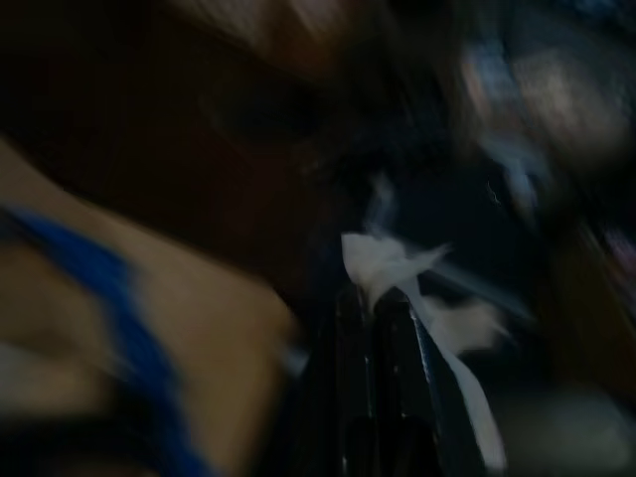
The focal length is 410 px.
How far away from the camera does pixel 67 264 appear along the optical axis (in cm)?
20.6

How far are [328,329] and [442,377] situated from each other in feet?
0.078

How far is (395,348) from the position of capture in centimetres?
7.5

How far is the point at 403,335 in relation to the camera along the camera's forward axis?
0.257 ft

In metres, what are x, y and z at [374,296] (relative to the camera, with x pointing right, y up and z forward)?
(0.012, -0.014, 0.093)

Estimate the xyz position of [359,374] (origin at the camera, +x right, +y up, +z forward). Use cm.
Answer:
(0.6, -2.4, 7.1)

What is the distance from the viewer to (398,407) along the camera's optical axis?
0.064 m

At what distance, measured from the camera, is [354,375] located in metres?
0.071

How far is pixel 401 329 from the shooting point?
0.262 ft

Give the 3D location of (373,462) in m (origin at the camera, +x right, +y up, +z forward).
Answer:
(0.008, -0.035, 0.062)

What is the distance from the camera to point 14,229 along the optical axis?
20.6cm

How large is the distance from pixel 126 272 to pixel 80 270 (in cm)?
2.2

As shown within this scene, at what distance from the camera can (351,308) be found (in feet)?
0.287

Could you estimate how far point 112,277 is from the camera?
210mm
